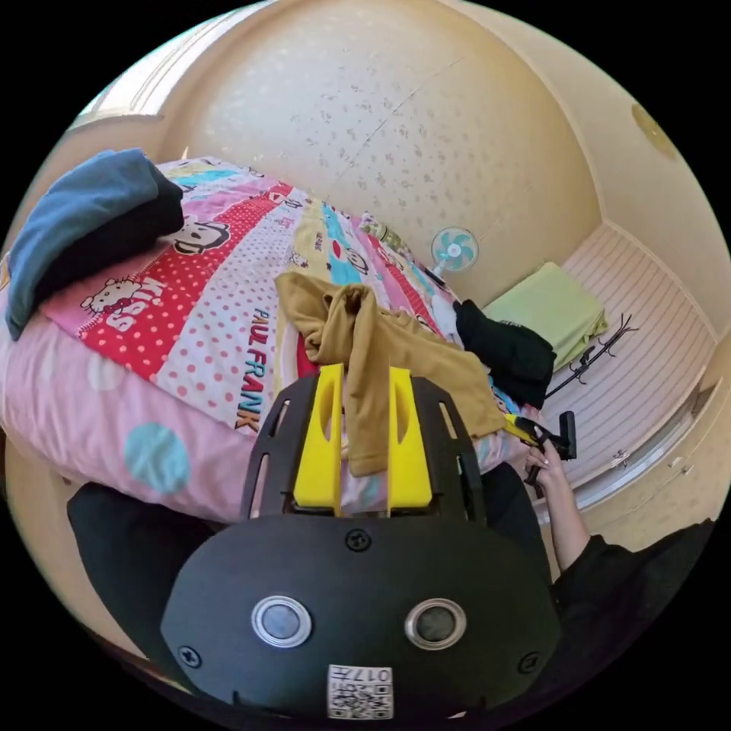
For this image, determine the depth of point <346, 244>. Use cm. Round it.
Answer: 87cm
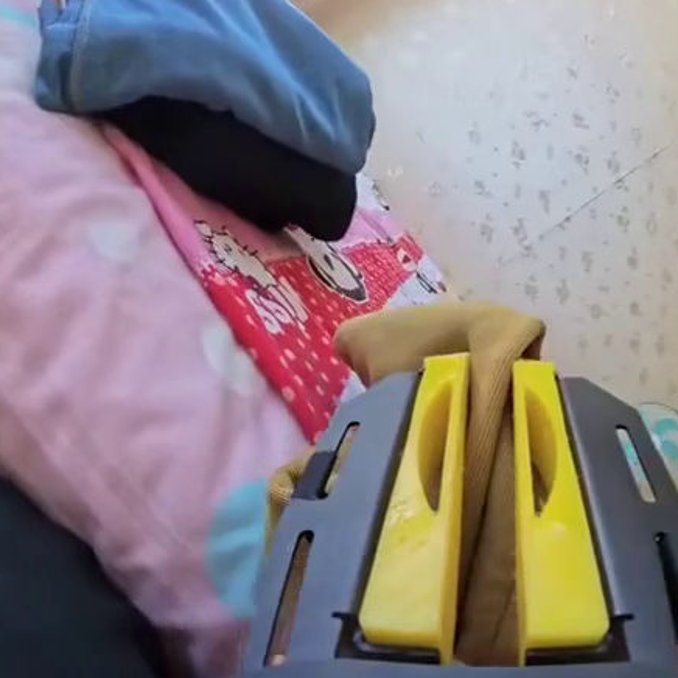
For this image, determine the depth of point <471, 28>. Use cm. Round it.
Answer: 166cm
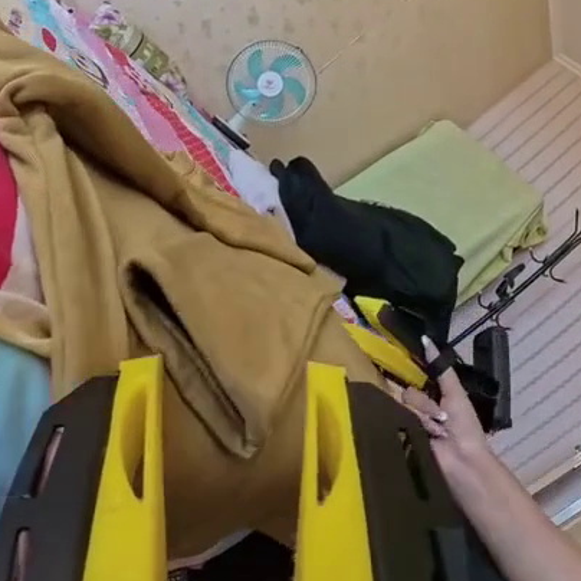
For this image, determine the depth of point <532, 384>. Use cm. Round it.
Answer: 224cm
